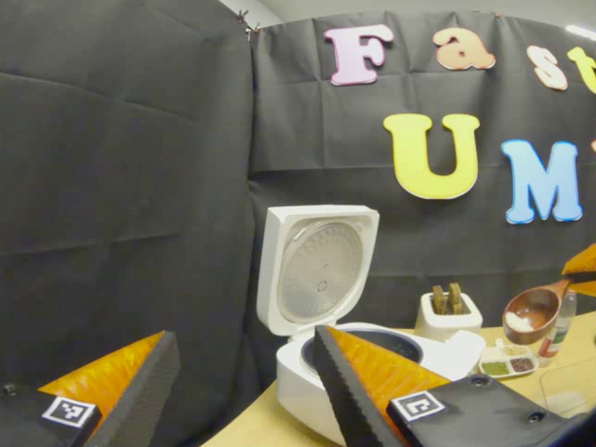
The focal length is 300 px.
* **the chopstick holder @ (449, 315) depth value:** 54.2 cm.
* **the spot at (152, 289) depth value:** 69.7 cm.
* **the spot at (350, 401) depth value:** 9.1 cm.
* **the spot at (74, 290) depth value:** 49.2 cm.
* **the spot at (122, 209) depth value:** 60.9 cm.
